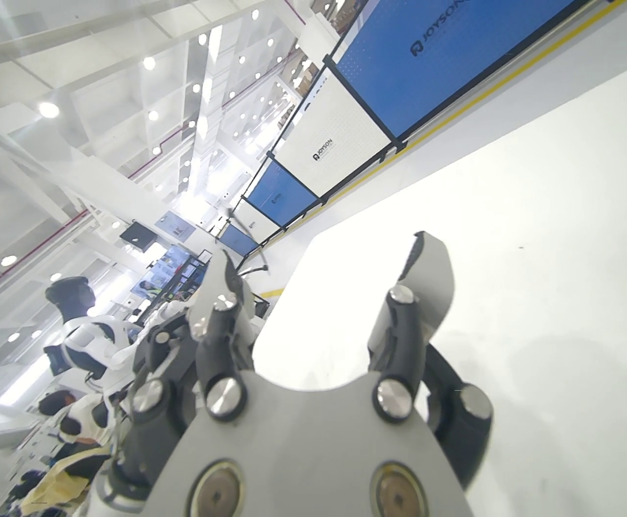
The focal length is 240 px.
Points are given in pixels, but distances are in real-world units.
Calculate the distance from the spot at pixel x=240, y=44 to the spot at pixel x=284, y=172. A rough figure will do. It comes to 15 ft.
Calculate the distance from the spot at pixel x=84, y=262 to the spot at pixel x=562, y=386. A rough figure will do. It comes to 25 ft.
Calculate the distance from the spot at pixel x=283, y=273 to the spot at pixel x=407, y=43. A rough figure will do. It comes to 8 ft.
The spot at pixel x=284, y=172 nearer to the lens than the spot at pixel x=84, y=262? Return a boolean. True
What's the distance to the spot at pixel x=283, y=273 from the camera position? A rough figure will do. It's about 9 ft away.
